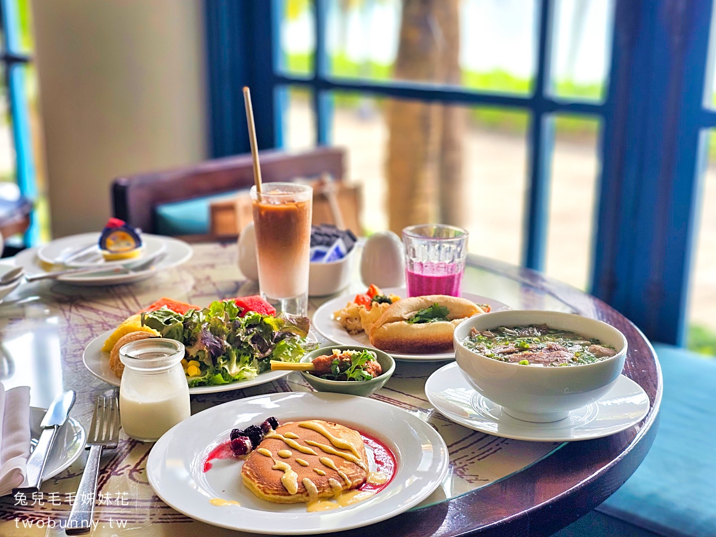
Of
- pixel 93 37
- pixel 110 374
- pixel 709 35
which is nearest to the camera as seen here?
pixel 110 374

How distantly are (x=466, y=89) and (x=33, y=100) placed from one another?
325 cm

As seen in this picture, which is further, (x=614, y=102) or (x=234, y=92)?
(x=234, y=92)

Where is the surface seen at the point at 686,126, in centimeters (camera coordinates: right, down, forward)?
(105, -46, 238)

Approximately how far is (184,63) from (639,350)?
3040mm

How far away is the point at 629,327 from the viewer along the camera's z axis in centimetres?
142

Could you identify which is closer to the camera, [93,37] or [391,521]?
[391,521]

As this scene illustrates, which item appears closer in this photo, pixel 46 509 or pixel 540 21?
pixel 46 509

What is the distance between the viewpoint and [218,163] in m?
3.04

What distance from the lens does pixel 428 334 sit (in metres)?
1.20

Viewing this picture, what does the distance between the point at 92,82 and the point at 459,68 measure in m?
1.76

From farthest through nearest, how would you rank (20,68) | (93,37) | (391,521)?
(20,68) > (93,37) > (391,521)

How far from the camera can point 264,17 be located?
372 centimetres

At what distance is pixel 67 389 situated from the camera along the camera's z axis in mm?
1128

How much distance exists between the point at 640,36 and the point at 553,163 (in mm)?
599

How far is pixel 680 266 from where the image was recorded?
8.14ft

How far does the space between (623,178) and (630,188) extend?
0.04 metres

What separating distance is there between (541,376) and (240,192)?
2311 millimetres

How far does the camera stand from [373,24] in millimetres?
3359

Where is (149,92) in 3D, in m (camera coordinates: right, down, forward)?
(-1.03, -0.87, 3.64)

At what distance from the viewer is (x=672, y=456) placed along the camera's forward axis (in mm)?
1657

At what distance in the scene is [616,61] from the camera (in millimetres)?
2488

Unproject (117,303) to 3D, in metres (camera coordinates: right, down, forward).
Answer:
(-0.49, 0.07, 1.52)
